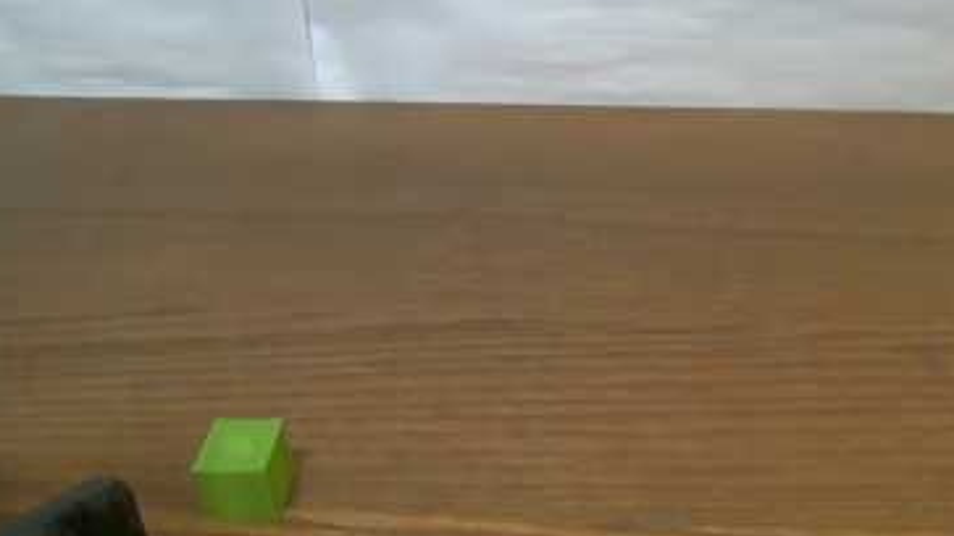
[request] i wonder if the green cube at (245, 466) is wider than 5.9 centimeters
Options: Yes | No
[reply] No
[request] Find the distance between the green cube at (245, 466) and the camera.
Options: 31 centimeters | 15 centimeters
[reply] 31 centimeters
